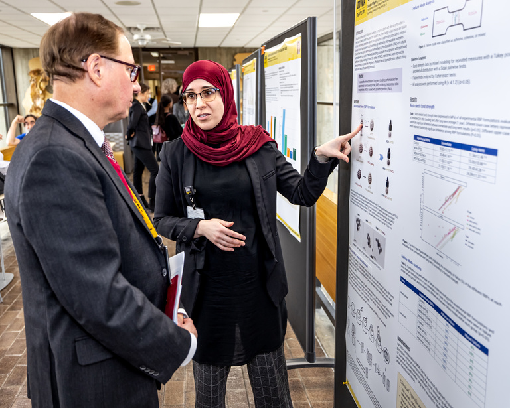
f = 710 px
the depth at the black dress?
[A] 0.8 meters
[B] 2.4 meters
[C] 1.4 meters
B
